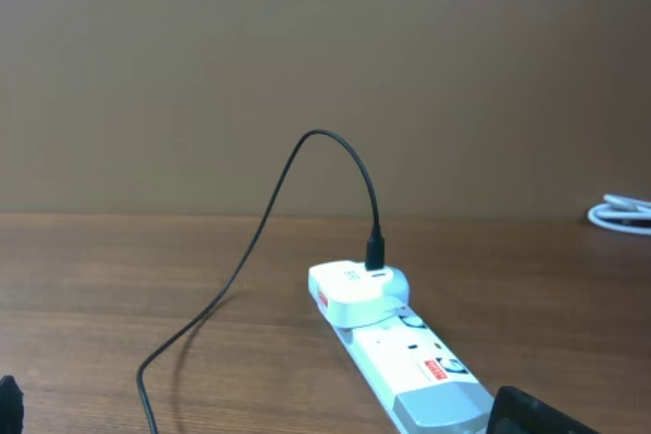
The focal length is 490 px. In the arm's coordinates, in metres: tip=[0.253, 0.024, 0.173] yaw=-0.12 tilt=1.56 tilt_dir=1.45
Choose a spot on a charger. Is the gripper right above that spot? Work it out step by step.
Charger: pixel (353, 289)
Going straight down, the gripper lands: below the image
Error right in the image: about 0.068 m
Error up in the image: about 0.246 m
Image right, in the arm's axes = (cos(yaw), sin(yaw)) = (cos(-0.12), sin(-0.12)) = (0.993, -0.120)
Image up, in the arm's axes = (-sin(yaw), cos(yaw)) = (0.120, 0.993)
Move = error right * image right + error up * image up = 0.068 * (0.993, -0.120) + 0.246 * (0.120, 0.993) = (0.097, 0.236) m
Goal = tip + move = (0.253, 0.024) + (0.097, 0.236) = (0.350, 0.260) m
Distance to move = sqrt(0.097^2 + 0.236^2) = 0.255 m
Lined up (within 0.02 m)? 0.255 >= 0.02, so no
